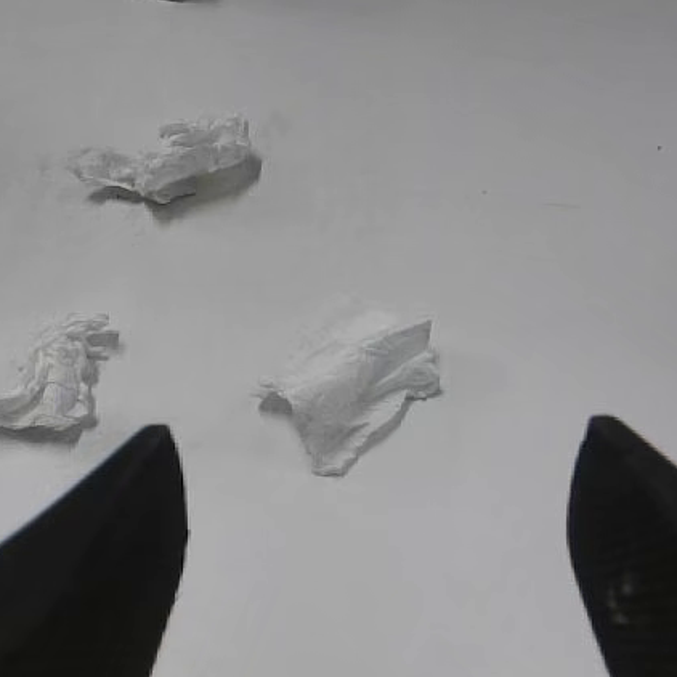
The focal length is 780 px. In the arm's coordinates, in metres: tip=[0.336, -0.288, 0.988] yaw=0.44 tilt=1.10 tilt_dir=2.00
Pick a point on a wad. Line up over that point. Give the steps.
Wad: pixel (353, 377)
Spot straight below the gripper: below the picture
Error right in the picture ≈ -0.006 m
Error up in the picture ≈ 0.150 m
Picture right, in the arm's axes = (cos(yaw), sin(yaw)) = (cos(0.44), sin(0.44)) = (0.905, 0.426)
Picture up, in the arm's axes = (-sin(yaw), cos(yaw)) = (-0.426, 0.905)
Move = error right × picture right + error up × picture up = -0.006 × (0.905, 0.426) + 0.150 × (-0.426, 0.905) = (-0.069, 0.133) m
Target = tip + move = (0.336, -0.288) + (-0.069, 0.133) = (0.267, -0.155) m
Length of the move = √((-0.069)² + 0.133²) = 0.150 m
Lined up to begin with (within 0.02 m)? 0.150 ≥ 0.02, so no
